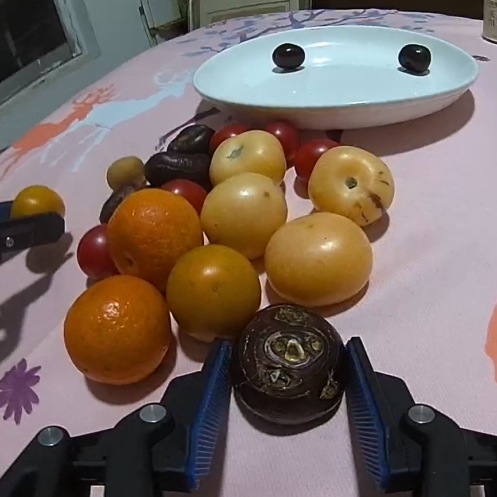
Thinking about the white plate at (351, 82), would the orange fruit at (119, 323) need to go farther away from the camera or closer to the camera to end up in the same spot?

farther

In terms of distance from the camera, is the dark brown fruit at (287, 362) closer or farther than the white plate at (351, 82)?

closer

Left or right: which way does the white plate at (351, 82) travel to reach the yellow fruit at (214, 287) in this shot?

left

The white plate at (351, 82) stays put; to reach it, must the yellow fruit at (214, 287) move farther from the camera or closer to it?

farther

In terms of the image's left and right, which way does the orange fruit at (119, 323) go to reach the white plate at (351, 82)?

right

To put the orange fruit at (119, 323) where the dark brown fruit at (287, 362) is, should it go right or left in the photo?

right

